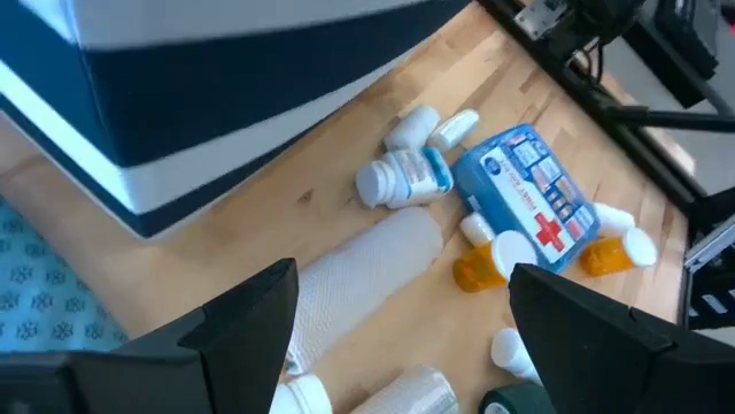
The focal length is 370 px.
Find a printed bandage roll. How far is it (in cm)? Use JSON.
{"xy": [363, 270], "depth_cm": 28.8}
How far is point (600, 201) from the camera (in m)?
0.562
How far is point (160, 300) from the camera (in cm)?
25.6
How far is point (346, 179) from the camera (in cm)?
37.0
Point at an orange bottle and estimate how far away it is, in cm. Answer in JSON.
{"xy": [484, 268], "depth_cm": 35.4}
